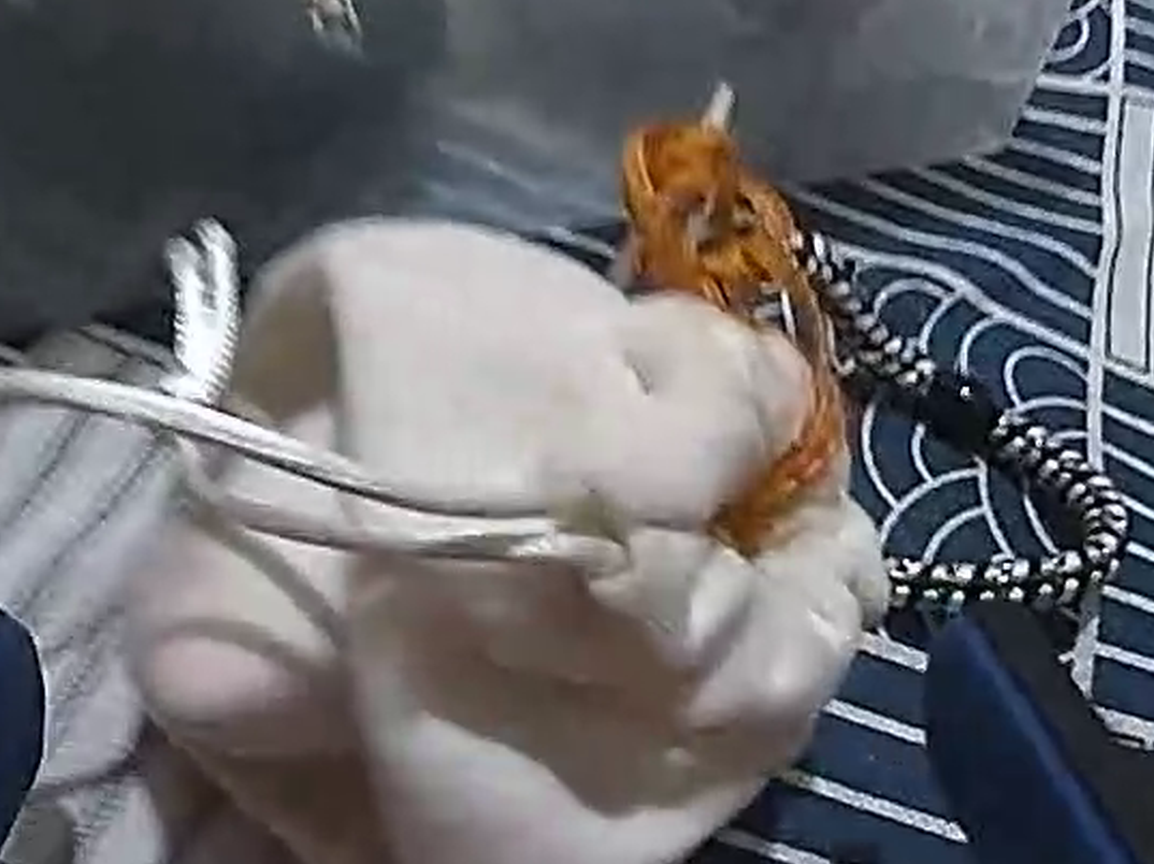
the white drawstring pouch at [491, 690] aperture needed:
6.3 cm
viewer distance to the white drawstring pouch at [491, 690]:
10.5 cm
